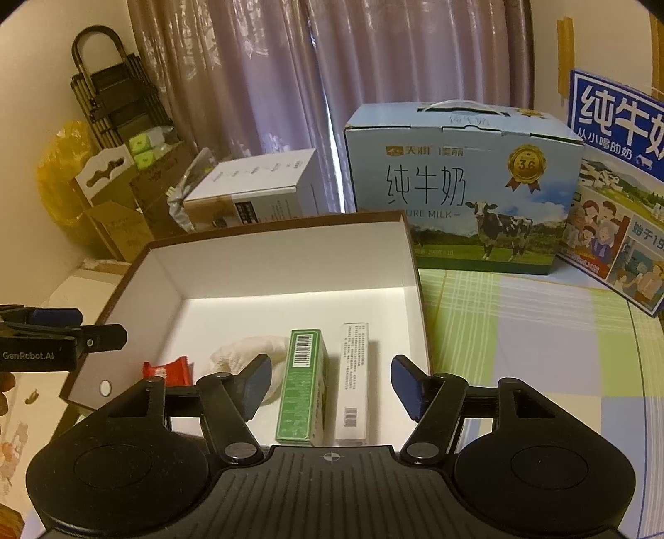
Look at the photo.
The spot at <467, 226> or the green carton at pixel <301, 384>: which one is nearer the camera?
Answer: The green carton at pixel <301, 384>, I think.
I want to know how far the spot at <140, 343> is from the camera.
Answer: I'd estimate 0.343 m.
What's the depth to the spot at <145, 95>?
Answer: Roughly 1.296 m from the viewpoint.
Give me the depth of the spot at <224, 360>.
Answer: The depth is 0.287 m.
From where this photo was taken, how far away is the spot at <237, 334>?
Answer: 0.385 m, roughly.
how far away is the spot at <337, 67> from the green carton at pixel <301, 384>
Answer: 1.233 m or so.
